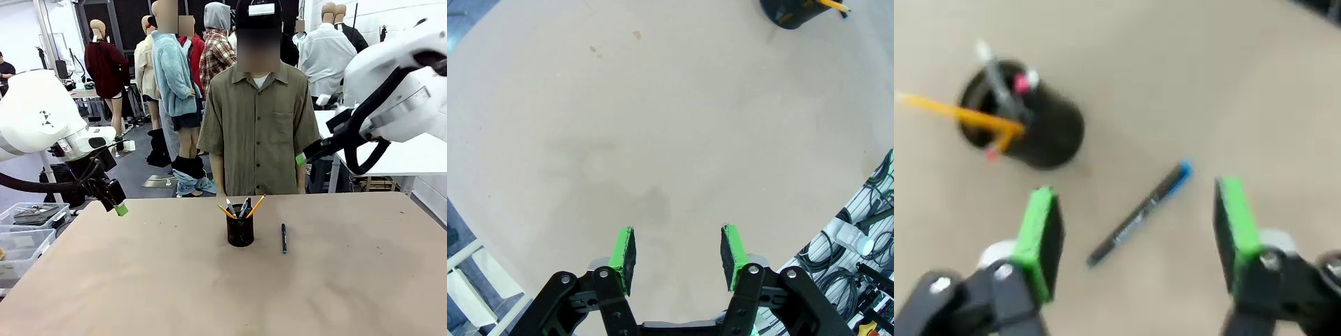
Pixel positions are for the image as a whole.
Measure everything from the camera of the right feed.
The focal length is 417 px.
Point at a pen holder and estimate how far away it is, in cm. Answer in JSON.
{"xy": [1034, 125], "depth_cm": 32.9}
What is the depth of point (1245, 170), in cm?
35.7
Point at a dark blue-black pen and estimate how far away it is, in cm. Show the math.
Pixel: (1137, 214)
Edges: (1088, 265), (1189, 164)
Apparent size = √((1189 - 1088)² + (265 - 164)²) = 143 px
Actual size ≈ 13.0 cm
Depth = focal length · actual size / apparent size = 417 · 13.0 / 143 = 37.9 cm
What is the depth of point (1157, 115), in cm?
39.8
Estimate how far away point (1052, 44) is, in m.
0.459
